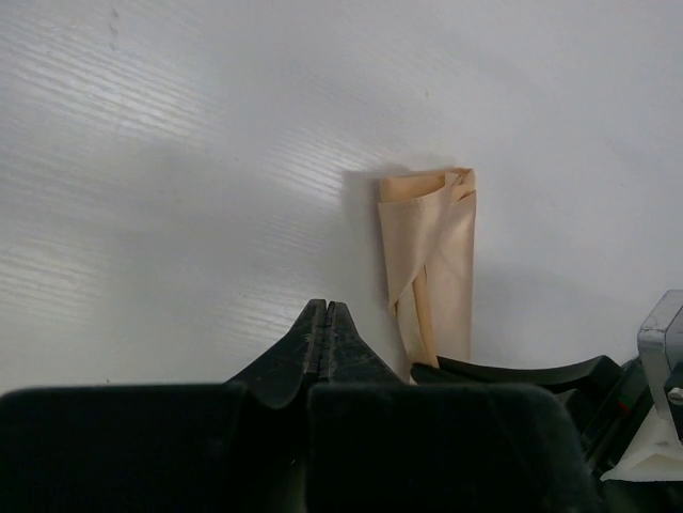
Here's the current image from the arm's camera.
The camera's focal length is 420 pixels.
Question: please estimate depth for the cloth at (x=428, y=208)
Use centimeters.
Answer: 25 cm

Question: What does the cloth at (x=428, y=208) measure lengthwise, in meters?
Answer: 0.12 m

